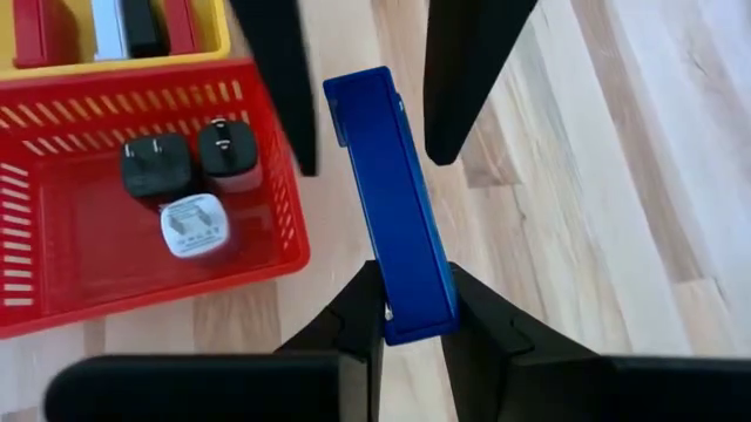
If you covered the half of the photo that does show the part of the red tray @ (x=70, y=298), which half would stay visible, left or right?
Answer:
Right
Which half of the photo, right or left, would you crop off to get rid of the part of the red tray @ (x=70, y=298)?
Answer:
Left
